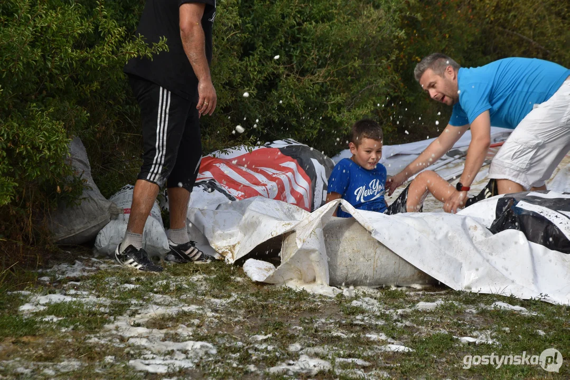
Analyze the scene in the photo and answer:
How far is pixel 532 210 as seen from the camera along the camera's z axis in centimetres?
698

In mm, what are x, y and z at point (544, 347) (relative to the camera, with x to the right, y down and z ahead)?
(1052, 640, 4844)

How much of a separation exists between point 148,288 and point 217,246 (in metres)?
1.52

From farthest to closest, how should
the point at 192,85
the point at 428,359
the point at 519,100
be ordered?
the point at 519,100 > the point at 192,85 > the point at 428,359

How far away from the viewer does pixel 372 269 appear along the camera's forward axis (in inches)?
262

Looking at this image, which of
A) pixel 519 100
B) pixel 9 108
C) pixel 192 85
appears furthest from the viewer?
pixel 519 100

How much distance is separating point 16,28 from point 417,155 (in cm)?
828

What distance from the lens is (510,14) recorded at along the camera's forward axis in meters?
21.8

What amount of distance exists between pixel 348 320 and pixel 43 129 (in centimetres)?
175

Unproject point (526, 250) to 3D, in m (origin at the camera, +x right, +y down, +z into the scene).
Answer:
(1.35, 0.34, 6.66)

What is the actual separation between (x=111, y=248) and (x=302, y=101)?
5081 millimetres

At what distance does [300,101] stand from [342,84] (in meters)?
1.37

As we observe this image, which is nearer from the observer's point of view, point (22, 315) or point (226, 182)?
point (22, 315)

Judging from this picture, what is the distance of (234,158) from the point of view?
35.4 feet

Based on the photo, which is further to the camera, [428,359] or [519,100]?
[519,100]

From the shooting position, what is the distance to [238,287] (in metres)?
6.39

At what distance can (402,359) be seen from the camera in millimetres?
4562

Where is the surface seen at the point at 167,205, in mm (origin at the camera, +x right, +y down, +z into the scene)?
(-875, 112, 8875)

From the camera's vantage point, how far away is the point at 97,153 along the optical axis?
8687 millimetres

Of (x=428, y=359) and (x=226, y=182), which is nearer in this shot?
(x=428, y=359)

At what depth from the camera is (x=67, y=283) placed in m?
6.06

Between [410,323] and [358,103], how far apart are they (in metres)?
7.98

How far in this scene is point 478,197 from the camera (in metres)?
8.83
